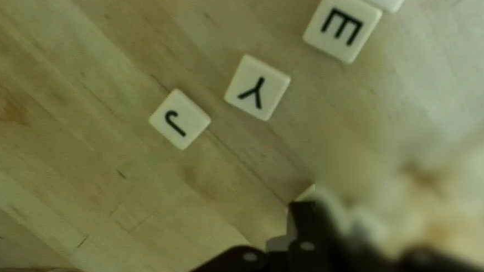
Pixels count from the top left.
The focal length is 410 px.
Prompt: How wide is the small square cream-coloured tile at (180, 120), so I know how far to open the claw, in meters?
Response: 0.019

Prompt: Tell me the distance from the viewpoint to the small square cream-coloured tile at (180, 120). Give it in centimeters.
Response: 16.0

